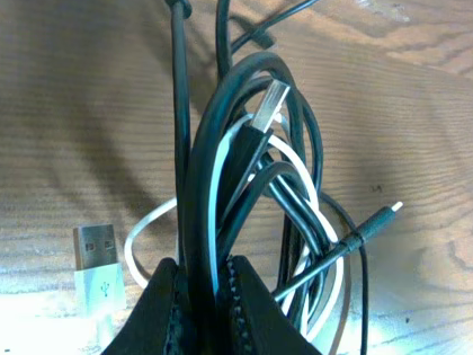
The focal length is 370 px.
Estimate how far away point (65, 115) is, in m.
0.185
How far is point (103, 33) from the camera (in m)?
0.198
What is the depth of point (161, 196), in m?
0.210
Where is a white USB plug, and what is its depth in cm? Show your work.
Position in the image: (98, 274)
Edge pixels: (76, 289), (123, 283)
Size in pixels = sqrt((123 - 76)**2 + (289 - 283)**2) = 47 px
Actual size ~ 2.4 cm
Depth = focal length * actual size / size in pixels = 370 * 2.4 / 47 = 18.9 cm
